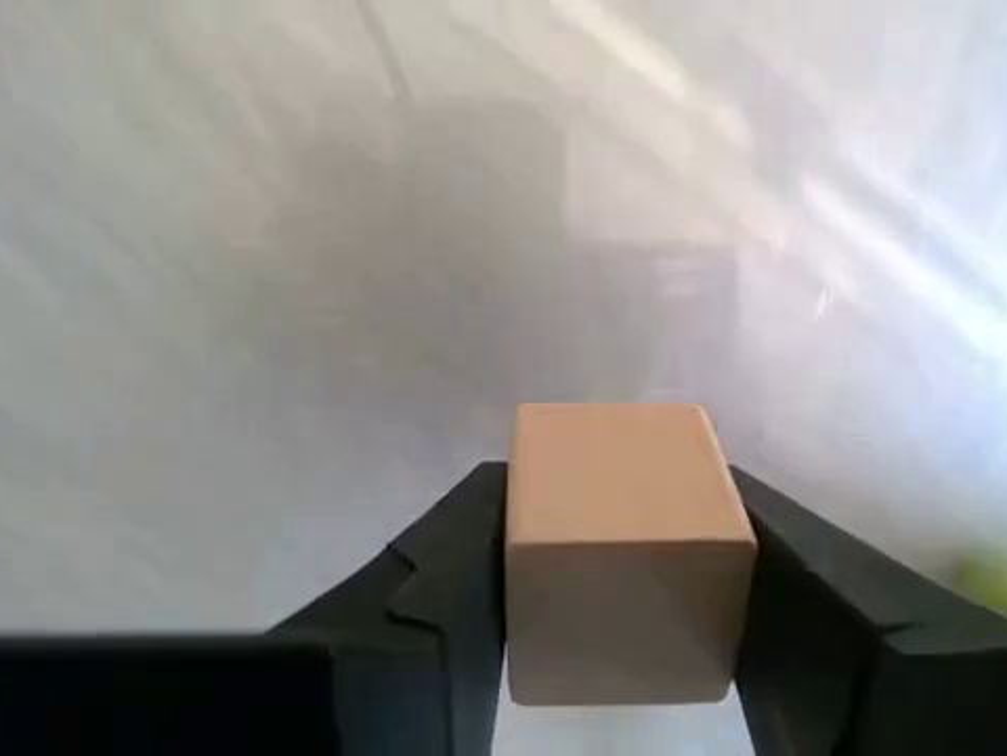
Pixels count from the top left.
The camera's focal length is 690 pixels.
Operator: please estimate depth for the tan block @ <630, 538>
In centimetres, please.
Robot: 7.9 cm
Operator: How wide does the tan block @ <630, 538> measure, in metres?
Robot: 0.029 m
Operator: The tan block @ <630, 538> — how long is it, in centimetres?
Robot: 4.1 cm
